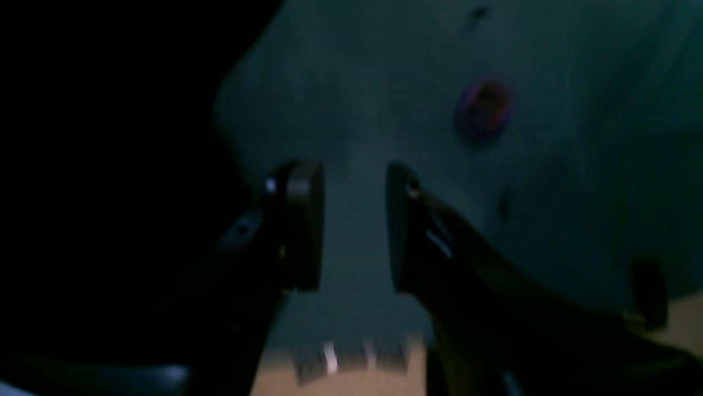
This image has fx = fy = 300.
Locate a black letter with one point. I don't see any black letter in this image.
